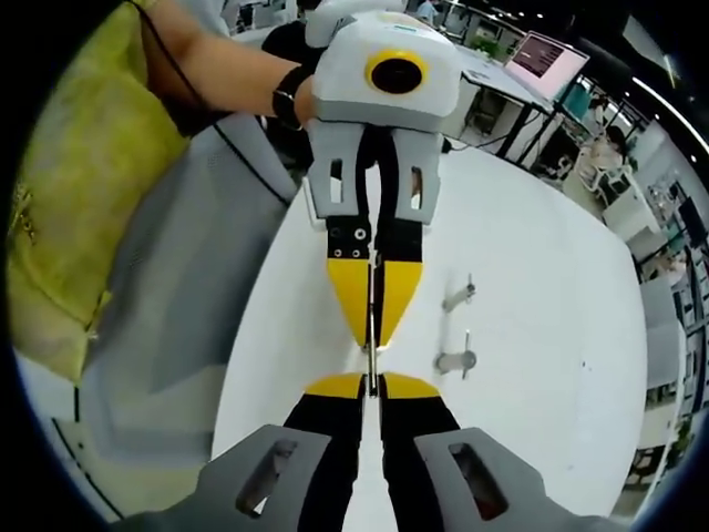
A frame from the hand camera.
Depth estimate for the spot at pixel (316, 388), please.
83 millimeters from the camera.
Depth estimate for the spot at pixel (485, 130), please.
1853 millimeters from the camera.
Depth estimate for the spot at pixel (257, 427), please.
200 millimeters from the camera.
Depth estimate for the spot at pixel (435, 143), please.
122 millimeters from the camera.
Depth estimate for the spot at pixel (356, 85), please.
87 millimeters from the camera.
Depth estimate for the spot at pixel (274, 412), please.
211 millimeters from the camera.
